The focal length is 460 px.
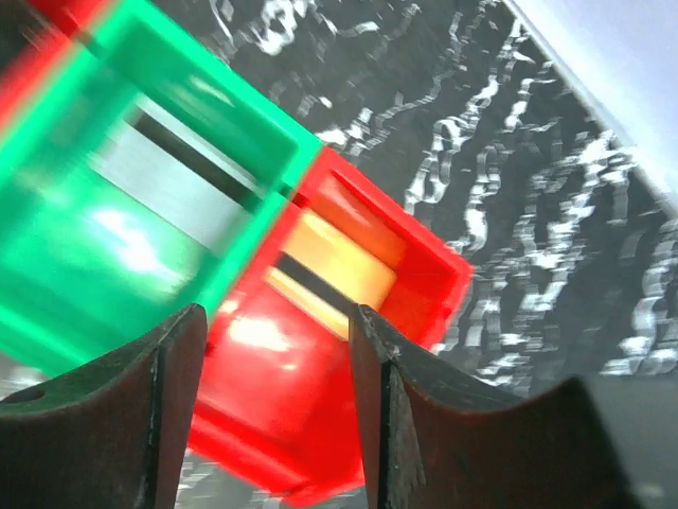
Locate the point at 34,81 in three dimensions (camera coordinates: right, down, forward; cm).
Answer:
(-13.1, -7.5, 18.6)

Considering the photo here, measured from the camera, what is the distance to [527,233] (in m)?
0.41

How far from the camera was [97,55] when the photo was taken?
20.0 cm

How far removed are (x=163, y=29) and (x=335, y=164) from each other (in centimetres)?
10.6

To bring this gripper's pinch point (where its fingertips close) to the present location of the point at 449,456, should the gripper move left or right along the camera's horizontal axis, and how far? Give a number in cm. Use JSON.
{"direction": "right", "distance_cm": 3.5}

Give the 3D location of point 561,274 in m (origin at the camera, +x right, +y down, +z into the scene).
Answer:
(0.197, 0.018, 0.426)

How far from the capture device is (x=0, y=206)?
0.664ft

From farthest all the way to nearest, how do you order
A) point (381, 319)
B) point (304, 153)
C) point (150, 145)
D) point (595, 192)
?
point (595, 192) > point (150, 145) > point (304, 153) > point (381, 319)

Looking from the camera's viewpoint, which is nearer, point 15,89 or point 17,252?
point 15,89

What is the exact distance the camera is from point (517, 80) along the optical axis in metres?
0.41

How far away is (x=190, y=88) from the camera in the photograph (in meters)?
0.24

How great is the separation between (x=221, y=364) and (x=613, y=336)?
1.214 ft

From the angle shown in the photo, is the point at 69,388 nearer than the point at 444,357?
Yes

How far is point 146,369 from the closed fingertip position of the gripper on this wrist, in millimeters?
62

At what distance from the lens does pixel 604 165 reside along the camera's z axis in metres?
0.46

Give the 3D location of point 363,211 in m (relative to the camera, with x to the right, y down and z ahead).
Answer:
(0.014, -0.025, 0.271)

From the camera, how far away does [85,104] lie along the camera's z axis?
0.22 meters

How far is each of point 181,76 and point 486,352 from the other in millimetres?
307

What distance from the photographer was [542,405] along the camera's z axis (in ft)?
0.14

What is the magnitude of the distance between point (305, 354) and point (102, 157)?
0.18 metres

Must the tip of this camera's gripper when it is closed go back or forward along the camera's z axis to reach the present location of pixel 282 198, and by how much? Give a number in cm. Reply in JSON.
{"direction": "forward", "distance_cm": 8.5}

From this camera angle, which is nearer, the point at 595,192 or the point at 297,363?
the point at 297,363

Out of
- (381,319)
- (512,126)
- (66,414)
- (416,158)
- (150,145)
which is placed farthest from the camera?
(512,126)

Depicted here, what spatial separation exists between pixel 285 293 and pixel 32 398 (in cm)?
23.8

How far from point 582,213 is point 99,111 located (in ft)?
1.34

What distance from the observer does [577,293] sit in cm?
43.4

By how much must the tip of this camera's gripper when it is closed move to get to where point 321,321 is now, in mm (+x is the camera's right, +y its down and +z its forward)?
(8, 27, 170)
